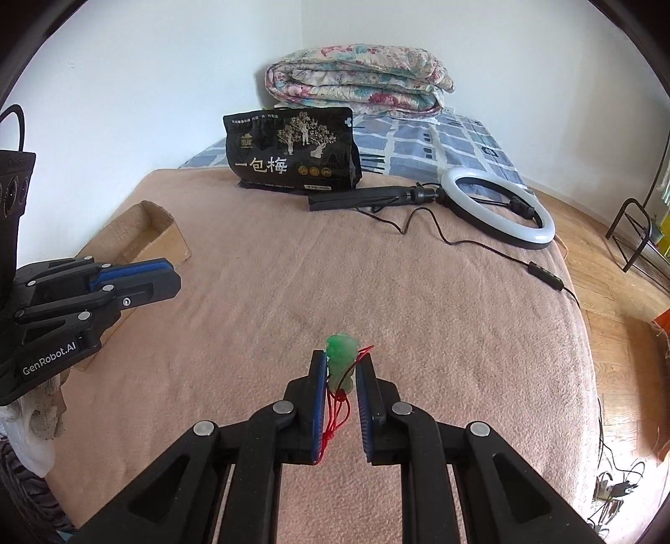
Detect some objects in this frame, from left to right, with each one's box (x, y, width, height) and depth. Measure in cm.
cardboard box: [74, 200, 117, 171], 37.1 cm
black snack bag: [223, 107, 139, 87], 36.1 cm
white ring light: [441, 168, 114, 81], 32.9 cm

